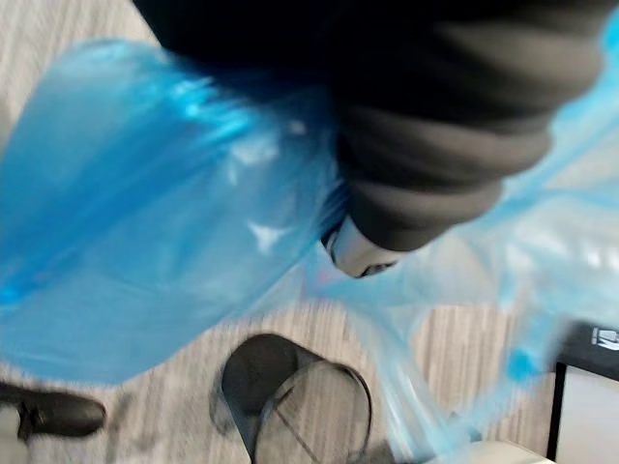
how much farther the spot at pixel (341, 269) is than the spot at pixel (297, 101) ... 36 mm
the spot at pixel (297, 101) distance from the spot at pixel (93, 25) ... 654 mm
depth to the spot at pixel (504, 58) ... 38 mm
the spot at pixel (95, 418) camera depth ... 506 mm
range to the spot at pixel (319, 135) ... 72 mm
